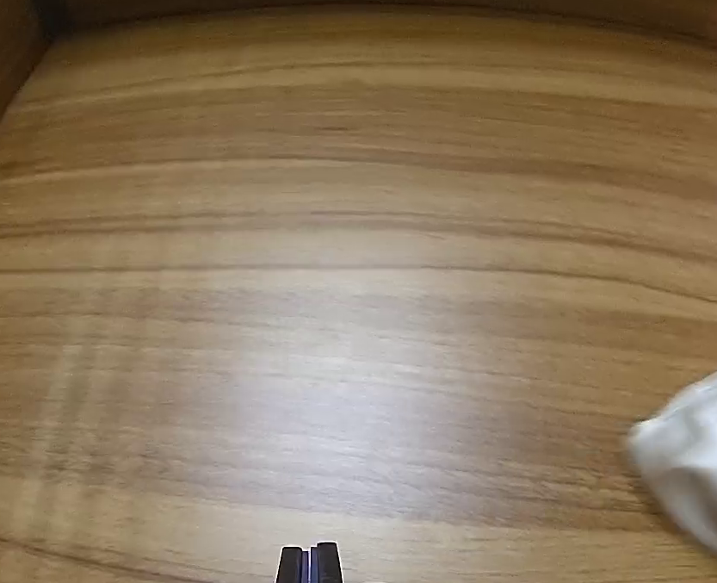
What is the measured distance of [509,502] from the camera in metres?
0.199

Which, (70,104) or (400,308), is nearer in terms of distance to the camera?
(400,308)

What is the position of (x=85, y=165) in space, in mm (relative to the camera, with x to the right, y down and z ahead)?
(-141, -71, 314)

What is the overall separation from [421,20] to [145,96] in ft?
0.555

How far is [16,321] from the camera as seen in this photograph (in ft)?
0.841

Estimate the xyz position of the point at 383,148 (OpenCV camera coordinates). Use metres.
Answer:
(0.012, -0.068, 0.298)

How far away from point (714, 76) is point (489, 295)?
243 mm

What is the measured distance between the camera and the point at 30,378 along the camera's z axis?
23.8 centimetres

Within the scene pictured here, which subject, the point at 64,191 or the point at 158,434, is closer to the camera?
the point at 158,434

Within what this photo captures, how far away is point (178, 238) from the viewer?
0.897 ft

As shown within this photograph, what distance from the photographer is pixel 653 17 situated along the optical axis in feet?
1.210

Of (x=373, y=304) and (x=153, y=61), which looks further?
(x=153, y=61)

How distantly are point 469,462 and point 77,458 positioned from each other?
14.2 centimetres

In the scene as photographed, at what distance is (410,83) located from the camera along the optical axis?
0.330 meters

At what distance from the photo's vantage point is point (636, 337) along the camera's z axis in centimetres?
23.3

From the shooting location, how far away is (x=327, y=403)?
0.218 m

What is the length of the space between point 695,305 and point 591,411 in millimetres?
73

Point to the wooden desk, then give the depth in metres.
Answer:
(298, 265), 0.255 metres
